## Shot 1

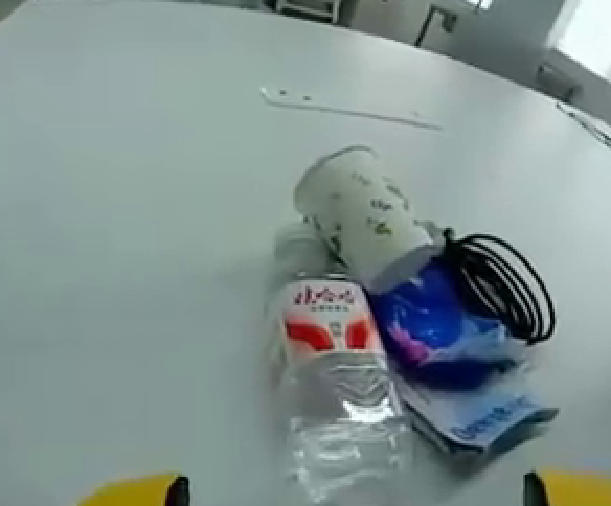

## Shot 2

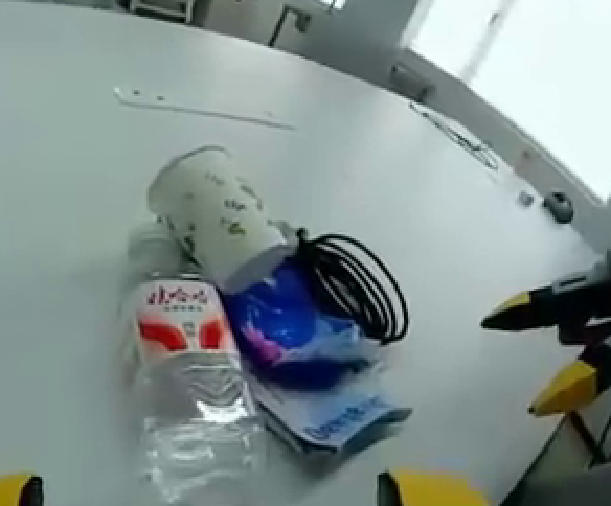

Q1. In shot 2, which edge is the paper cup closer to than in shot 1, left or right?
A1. left

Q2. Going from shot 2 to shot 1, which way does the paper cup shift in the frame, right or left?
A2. right

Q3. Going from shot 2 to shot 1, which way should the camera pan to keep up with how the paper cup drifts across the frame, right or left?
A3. right

